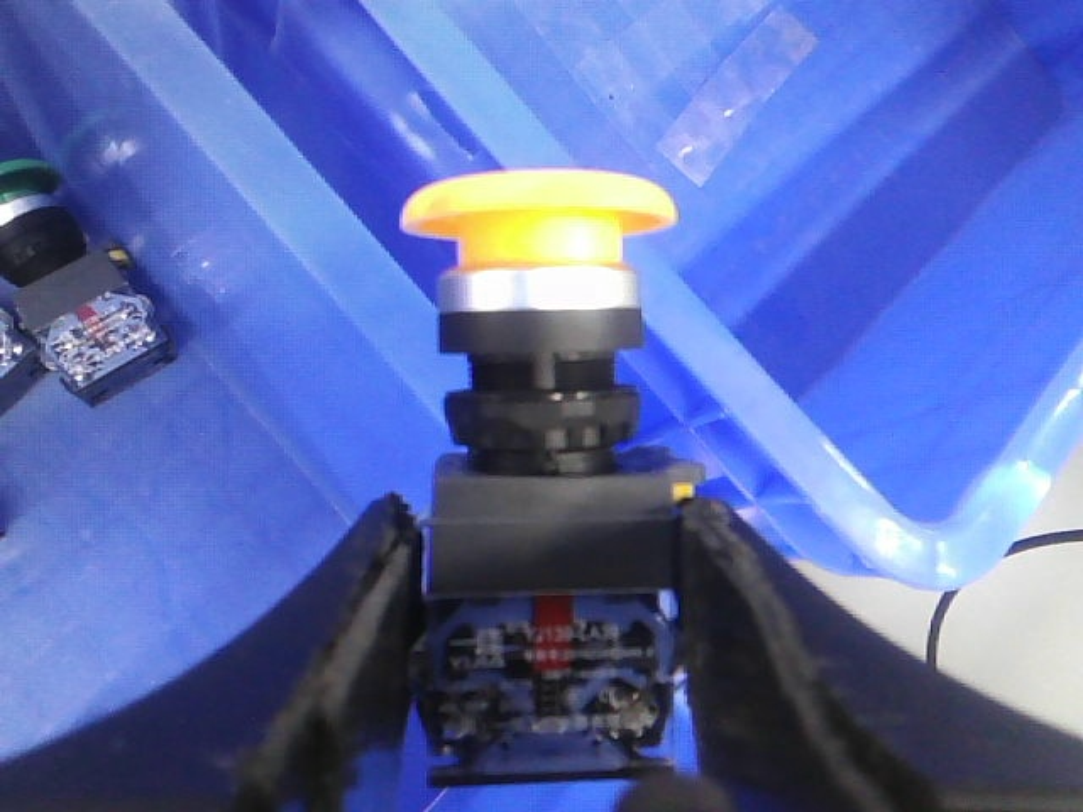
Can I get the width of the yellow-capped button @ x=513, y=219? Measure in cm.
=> 1.2 cm
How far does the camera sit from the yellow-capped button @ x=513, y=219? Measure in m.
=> 0.105 m
